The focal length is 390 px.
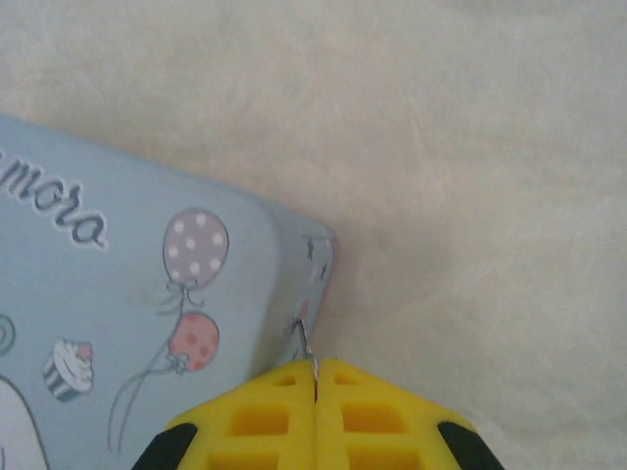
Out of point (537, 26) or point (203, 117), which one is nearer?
point (537, 26)

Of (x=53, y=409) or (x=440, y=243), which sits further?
(x=440, y=243)

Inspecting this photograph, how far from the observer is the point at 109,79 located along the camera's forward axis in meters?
0.18

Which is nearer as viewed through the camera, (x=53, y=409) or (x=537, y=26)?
(x=53, y=409)

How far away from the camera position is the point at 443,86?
0.465ft

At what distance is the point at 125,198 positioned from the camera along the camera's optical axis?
0.299 feet

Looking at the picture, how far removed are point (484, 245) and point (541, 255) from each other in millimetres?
19

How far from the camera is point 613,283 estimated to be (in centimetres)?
12.7

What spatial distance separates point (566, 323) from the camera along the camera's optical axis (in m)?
0.13

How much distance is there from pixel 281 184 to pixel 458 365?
0.10 metres

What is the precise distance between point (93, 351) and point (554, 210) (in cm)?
14.7

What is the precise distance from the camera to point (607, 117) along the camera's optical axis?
0.421ft

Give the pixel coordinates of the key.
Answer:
(309,343)

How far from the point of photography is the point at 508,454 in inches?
5.28

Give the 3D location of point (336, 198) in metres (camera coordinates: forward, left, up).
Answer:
(0.151, -0.011, 0.015)

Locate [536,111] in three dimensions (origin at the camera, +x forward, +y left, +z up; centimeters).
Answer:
(13.4, -8.0, 4.4)

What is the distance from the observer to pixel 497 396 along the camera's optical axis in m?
0.14
